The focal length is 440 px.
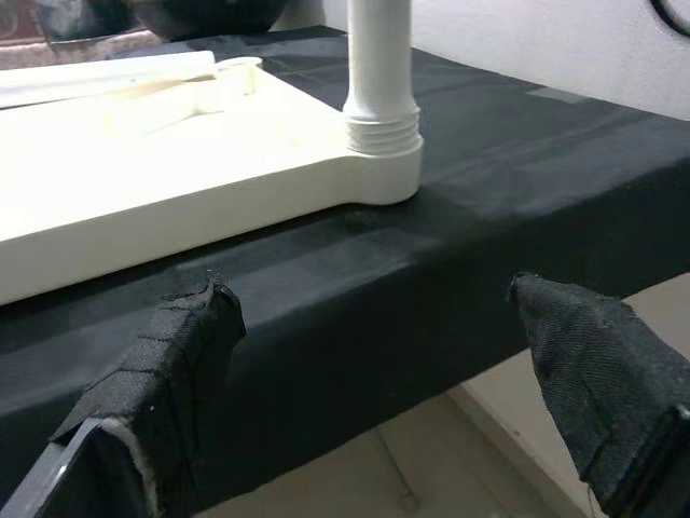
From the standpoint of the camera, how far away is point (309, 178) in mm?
248

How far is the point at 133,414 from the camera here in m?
0.060

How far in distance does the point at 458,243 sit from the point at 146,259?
160 mm

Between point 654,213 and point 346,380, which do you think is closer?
point 346,380

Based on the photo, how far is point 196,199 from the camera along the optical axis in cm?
22.0

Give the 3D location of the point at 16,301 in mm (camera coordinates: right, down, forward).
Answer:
(-159, 22, 209)

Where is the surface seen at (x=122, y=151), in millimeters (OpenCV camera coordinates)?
(-185, -87, 360)

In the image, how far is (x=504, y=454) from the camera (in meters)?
0.835

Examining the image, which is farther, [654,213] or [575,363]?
[654,213]

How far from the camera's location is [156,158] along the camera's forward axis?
35.0cm

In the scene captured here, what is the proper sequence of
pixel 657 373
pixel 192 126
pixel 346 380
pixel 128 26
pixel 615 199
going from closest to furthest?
pixel 657 373, pixel 346 380, pixel 615 199, pixel 192 126, pixel 128 26

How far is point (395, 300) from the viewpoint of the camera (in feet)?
0.684

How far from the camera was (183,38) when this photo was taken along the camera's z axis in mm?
889

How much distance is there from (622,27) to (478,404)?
0.674 meters

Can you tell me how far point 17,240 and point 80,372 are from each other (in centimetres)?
7.0

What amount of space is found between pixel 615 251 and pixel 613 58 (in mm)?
266

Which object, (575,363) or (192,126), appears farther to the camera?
(192,126)

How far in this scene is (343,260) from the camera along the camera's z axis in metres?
0.221

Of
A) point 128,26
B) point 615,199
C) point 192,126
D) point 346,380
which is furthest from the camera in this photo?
point 128,26

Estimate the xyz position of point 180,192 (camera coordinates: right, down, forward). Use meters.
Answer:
(-0.082, -0.032, 0.217)

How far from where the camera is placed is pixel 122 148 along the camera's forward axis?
1.205 feet

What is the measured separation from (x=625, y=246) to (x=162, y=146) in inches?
14.30
